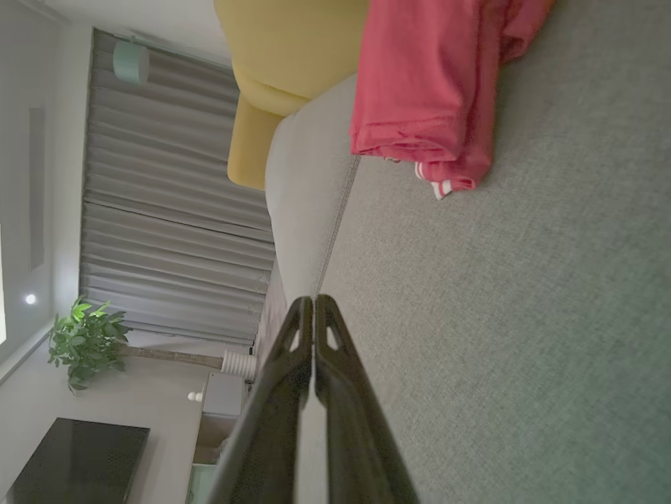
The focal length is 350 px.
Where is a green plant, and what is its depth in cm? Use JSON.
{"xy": [87, 341], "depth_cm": 306.7}
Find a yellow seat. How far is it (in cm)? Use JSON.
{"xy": [292, 37], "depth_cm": 66.4}
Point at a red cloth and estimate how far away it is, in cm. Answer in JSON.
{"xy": [438, 43], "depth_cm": 15.8}
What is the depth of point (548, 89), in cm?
14.6
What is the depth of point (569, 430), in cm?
11.8
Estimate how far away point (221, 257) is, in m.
3.88
